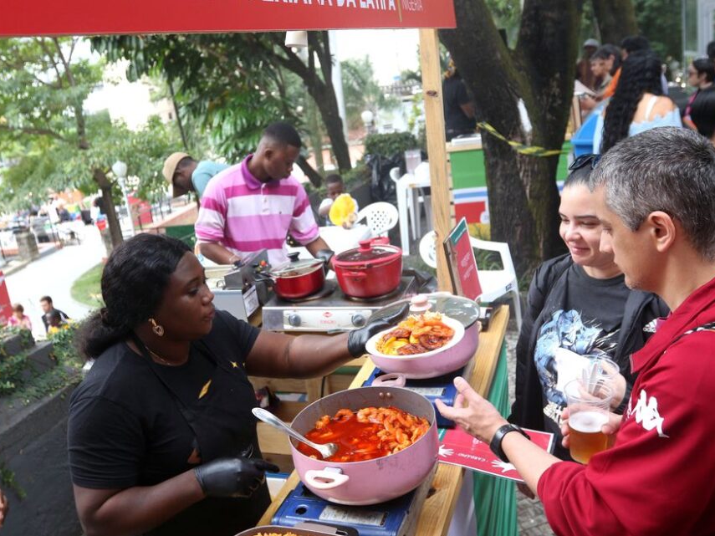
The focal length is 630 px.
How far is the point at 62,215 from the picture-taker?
28.1m

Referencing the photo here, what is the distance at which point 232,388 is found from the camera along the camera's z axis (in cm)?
213

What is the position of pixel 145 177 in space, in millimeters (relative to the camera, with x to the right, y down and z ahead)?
(-4805, -2051, 14126)

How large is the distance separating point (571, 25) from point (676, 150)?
5239 mm

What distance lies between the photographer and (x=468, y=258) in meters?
3.35

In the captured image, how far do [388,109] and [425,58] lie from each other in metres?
12.1

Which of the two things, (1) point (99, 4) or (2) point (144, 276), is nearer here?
(1) point (99, 4)

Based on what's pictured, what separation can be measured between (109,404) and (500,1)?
654 inches

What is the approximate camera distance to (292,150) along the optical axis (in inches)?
166

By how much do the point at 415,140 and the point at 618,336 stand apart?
33.5 ft

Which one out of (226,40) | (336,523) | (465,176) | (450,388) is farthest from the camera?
(226,40)

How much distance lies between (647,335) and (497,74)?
4199 mm

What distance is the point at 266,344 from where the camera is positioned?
246 cm

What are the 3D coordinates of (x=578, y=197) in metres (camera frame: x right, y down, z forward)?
(0.78, -0.25, 2.30)

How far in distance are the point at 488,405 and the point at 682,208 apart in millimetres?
730

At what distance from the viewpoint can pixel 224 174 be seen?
429cm

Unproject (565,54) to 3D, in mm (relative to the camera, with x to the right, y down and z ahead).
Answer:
(1937, -1992, 6063)

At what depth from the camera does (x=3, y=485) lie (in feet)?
11.1

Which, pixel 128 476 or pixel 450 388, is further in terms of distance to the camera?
pixel 450 388

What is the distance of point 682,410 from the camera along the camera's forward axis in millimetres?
1208

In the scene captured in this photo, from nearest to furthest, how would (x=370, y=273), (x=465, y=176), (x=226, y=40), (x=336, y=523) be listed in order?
(x=336, y=523) → (x=370, y=273) → (x=465, y=176) → (x=226, y=40)

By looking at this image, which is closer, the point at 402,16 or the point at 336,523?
the point at 336,523

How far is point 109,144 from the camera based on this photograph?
13.9 meters
